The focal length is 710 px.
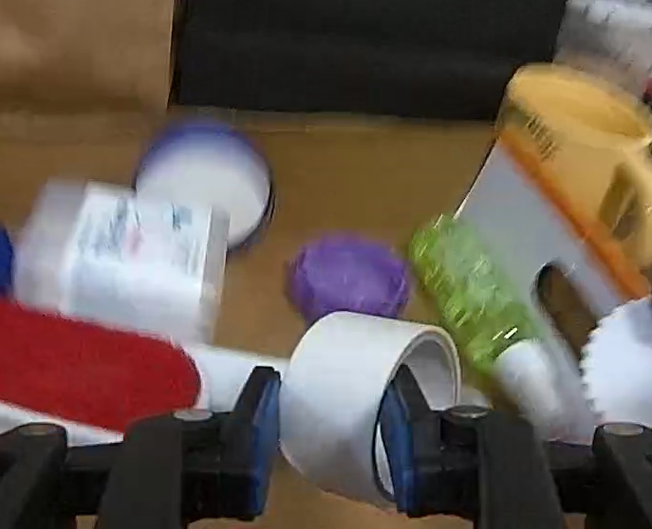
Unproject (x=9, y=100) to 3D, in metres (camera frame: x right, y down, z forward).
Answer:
(-0.216, -0.109, 0.440)

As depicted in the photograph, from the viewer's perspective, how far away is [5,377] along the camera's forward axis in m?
0.229

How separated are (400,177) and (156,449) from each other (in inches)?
11.11

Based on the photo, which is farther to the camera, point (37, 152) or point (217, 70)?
point (217, 70)

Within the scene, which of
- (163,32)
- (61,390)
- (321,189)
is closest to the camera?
(61,390)

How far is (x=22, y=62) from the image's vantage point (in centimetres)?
43.7

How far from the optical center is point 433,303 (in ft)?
1.098

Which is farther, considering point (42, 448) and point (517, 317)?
point (517, 317)

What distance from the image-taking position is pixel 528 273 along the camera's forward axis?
327mm

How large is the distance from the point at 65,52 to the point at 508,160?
0.296m

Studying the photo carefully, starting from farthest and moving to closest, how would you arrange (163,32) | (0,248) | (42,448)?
(163,32) > (0,248) > (42,448)

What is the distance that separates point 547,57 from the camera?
464 millimetres

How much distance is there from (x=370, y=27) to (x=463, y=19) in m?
0.063

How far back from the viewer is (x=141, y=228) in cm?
28.3

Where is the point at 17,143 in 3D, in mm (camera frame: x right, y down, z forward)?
(-140, -53, 296)

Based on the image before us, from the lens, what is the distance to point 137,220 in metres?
0.286

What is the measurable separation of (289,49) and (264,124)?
0.132 meters

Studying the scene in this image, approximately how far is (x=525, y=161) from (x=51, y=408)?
0.802 feet

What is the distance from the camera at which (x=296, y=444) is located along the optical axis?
14.0 centimetres

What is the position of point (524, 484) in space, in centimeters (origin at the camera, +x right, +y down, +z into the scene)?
(2.5, 2.8, 8.3)

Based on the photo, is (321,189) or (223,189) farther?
(321,189)

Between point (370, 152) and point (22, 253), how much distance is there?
173 millimetres

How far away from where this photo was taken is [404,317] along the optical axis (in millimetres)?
329
